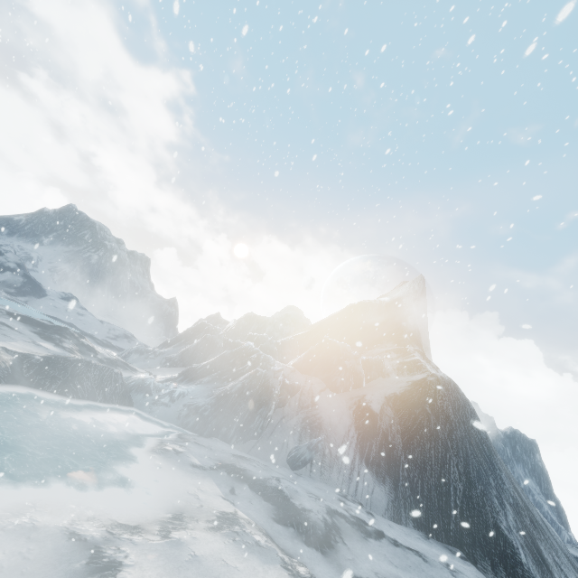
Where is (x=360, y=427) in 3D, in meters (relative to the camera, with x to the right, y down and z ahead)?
(4.80, 9.27, 19.33)

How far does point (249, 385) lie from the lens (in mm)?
18188

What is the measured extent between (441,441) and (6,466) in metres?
21.4

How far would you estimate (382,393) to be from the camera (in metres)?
23.0

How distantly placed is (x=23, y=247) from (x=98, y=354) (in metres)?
84.5

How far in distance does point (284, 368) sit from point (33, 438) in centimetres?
1763

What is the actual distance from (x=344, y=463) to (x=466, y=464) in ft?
27.0

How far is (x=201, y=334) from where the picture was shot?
109 ft

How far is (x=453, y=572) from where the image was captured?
35.4 ft

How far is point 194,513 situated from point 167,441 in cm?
517

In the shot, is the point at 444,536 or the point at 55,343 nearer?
the point at 444,536

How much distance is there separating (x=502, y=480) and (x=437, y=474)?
5363 millimetres

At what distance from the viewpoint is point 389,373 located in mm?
28000

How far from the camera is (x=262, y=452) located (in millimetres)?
15898

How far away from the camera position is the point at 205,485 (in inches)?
349

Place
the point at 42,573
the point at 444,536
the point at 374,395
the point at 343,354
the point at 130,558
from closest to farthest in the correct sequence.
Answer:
the point at 42,573
the point at 130,558
the point at 444,536
the point at 374,395
the point at 343,354

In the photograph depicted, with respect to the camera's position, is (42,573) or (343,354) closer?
(42,573)

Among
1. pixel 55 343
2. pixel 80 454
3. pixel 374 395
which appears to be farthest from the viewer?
pixel 374 395

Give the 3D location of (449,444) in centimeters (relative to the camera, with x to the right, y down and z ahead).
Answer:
(1045, 1016, 1884)

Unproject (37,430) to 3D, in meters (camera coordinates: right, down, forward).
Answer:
(-7.04, 3.96, 8.09)

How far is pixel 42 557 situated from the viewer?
397 cm

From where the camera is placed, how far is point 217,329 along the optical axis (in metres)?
34.9

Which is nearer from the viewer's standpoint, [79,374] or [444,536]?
[79,374]
